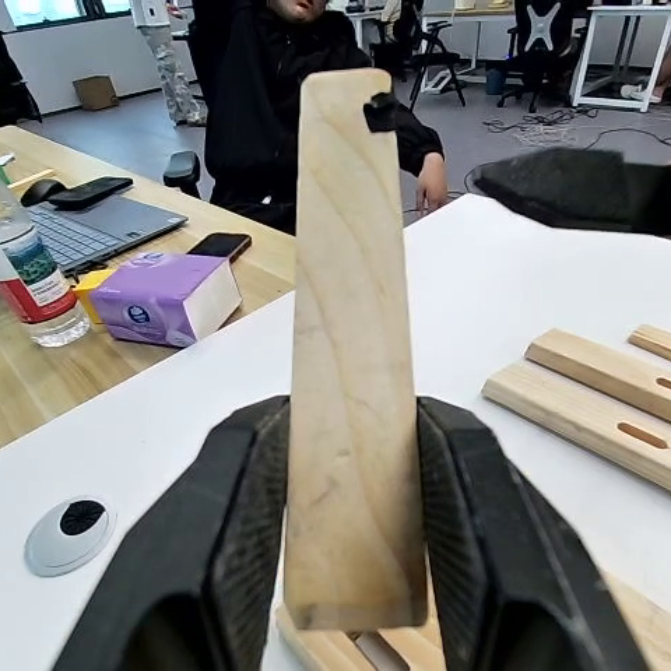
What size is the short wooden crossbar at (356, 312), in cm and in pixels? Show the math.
Physical size ≈ 13.7 cm
Edges: (356, 71), (356, 628)
Size in pixels = 628 − 71 = 557 px
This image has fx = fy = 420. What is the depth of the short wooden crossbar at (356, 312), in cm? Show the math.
Depth = focal length × physical size / size in pixels = 420 × 13.7 / 557 = 10.3 cm
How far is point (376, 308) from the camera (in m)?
0.098
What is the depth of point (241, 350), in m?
0.437
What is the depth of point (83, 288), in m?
0.491
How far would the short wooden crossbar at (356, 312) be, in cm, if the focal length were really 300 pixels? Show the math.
Depth = focal length × physical size / size in pixels = 300 × 13.7 / 557 = 7.4 cm
